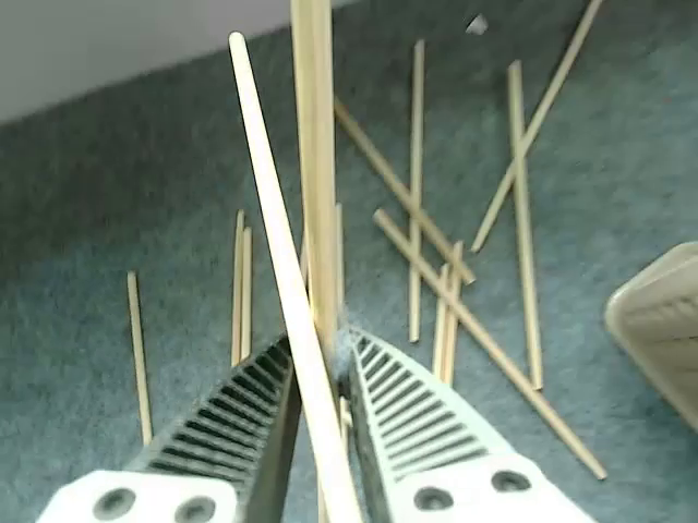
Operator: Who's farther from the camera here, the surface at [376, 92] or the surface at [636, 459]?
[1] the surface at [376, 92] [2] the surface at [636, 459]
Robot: 1
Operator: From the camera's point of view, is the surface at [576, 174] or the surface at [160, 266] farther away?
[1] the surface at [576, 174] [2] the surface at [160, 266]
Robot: 2
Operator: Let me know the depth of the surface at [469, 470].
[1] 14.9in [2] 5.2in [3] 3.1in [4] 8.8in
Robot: 3
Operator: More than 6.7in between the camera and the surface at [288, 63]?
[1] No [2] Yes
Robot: 2
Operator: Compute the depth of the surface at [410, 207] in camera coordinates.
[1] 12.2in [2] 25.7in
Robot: 1
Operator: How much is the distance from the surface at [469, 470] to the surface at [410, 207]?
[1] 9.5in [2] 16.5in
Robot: 1
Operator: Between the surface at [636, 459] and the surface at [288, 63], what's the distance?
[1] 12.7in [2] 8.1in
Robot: 1
